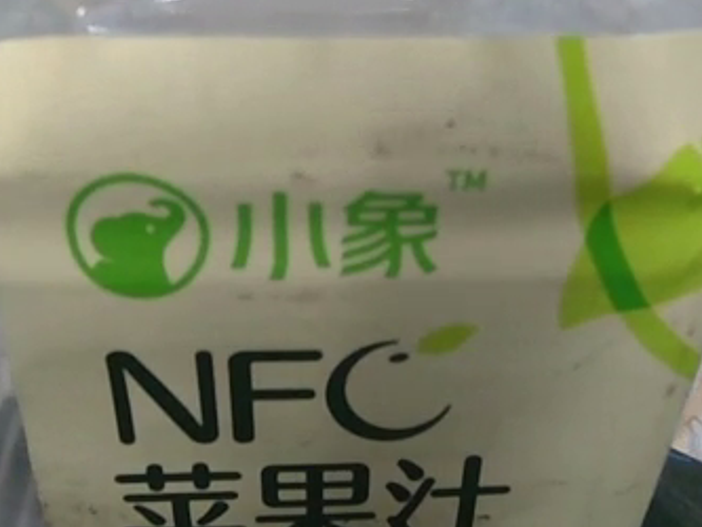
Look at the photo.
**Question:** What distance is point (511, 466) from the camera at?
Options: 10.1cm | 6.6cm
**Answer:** 6.6cm

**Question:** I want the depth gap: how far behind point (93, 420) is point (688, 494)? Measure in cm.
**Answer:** 2.7cm.

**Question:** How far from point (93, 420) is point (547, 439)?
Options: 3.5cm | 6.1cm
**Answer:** 3.5cm

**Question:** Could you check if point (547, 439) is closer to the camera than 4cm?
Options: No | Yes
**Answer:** No

